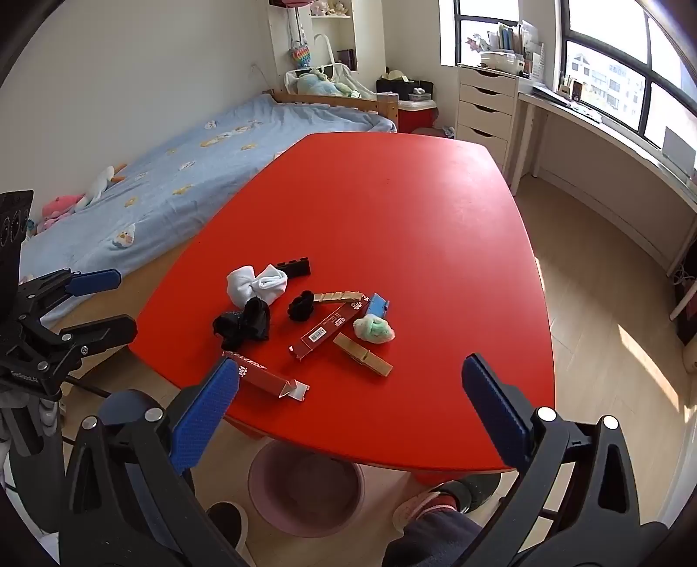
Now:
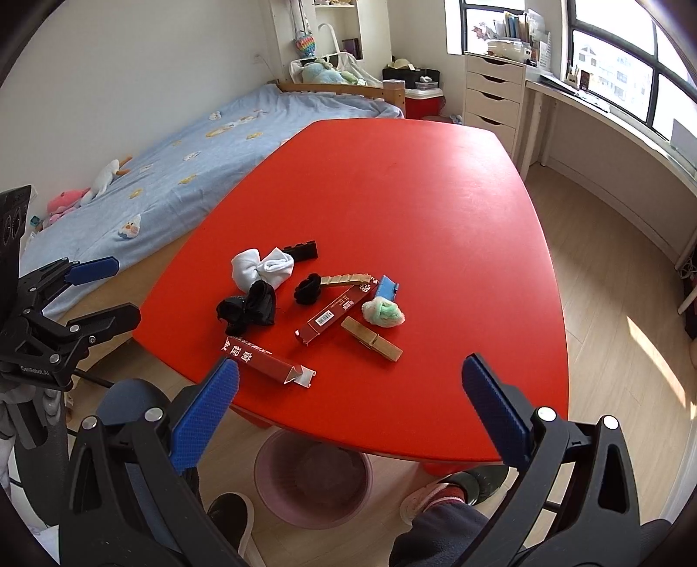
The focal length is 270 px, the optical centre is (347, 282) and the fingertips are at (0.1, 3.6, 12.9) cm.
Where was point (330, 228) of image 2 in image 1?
[323, 244]
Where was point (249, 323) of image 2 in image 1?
[244, 338]
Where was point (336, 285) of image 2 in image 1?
[328, 302]
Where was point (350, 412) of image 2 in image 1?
[342, 425]
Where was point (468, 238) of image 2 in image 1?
[459, 255]
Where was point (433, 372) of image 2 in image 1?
[422, 386]
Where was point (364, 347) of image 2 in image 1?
[355, 362]
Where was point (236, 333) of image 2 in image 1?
[231, 347]
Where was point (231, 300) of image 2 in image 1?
[227, 315]
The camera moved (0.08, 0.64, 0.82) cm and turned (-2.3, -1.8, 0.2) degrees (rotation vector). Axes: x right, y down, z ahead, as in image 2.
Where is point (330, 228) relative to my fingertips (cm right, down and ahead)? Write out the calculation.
Match in image 1: (323, 244)
Lens distortion: small
Without the rotation = (323, 244) rotated by (2.3, 1.8, -0.2) degrees = (331, 233)
Parallax in y = 233 - 228 = 5 px, too small to triangulate
Depth by eye ≈ 34.7 cm
Right of the camera ≈ -2.2 cm
Down from the camera ≈ -7.1 cm
Offset = (right, down, depth) - fingertips = (-2.2, -7.1, 34.7) - (0.1, 3.6, 12.9) = (-2.3, -10.7, 21.8) cm
If I closed now, would that point be between the fingertips? no
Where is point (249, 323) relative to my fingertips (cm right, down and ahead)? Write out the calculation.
Match in image 1: (244, 338)
Lens distortion: small
Without the rotation = (244, 338) rotated by (2.3, 1.8, -0.2) degrees = (255, 327)
Parallax in x = 255 - 249 = 6 px, too small to triangulate
Depth by eye ≈ 25.1 cm
Right of the camera ≈ -9.7 cm
Down from the camera ≈ 4.0 cm
Offset = (right, down, depth) - fingertips = (-9.7, 4.0, 25.1) - (0.1, 3.6, 12.9) = (-9.8, 0.4, 12.2) cm
If I closed now, would that point be between the fingertips? no
